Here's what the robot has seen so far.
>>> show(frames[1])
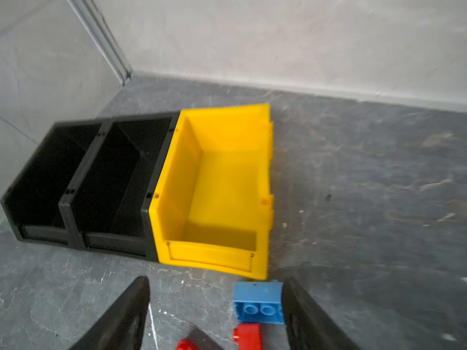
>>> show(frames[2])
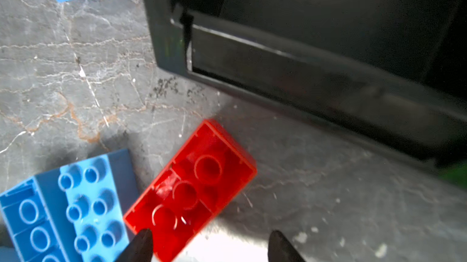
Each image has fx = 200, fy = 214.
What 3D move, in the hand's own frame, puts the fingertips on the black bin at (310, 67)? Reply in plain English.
It needs 3.1 cm to the right, 7.4 cm up and 0.0 cm forward.
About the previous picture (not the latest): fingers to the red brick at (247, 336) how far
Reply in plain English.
Distance is 12.6 cm.
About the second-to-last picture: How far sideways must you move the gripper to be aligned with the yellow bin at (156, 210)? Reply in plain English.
Maybe 6.2 cm to the left.
